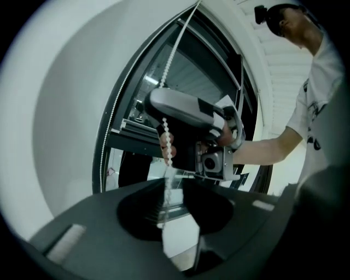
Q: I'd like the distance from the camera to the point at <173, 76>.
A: The camera is 357 millimetres from the point at <173, 76>.
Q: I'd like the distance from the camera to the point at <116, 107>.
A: The camera is 247 millimetres from the point at <116, 107>.
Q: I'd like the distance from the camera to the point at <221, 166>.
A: The camera is 104 millimetres from the point at <221, 166>.
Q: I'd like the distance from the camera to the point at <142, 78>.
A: The camera is 276 millimetres from the point at <142, 78>.
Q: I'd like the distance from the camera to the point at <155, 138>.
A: The camera is 348 millimetres from the point at <155, 138>.
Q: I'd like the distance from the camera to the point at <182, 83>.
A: The camera is 388 millimetres from the point at <182, 83>.
